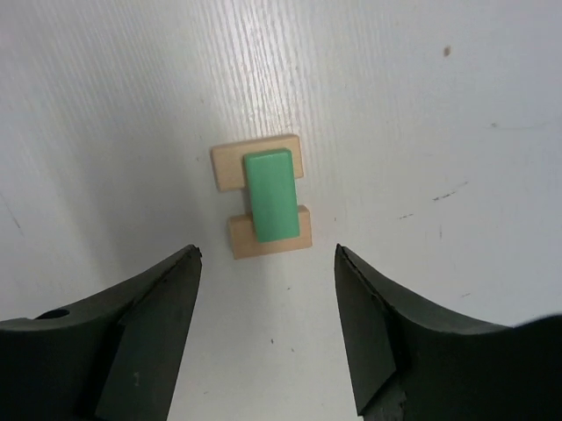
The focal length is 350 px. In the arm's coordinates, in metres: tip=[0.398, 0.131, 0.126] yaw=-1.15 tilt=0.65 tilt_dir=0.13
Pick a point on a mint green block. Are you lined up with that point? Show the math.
Mint green block: at (270, 194)
Where the gripper would land if lowered straight down: (240, 199)
Error right in the image ≈ 0.017 m
Error up in the image ≈ 0.009 m
Image right, in the arm's axes = (cos(yaw), sin(yaw)) = (cos(-1.15), sin(-1.15)) = (0.408, -0.913)
Image up, in the arm's axes = (-sin(yaw), cos(yaw)) = (0.913, 0.408)
Move = error right × image right + error up × image up = 0.017 × (0.408, -0.913) + 0.009 × (0.913, 0.408) = (0.015, -0.012) m
Target = tip + move = (0.398, 0.131) + (0.015, -0.012) = (0.413, 0.119) m
Distance to move = √(0.015² + (-0.012)²) = 0.019 m
Lined up (within 0.02 m)? 0.019 < 0.02, so yes
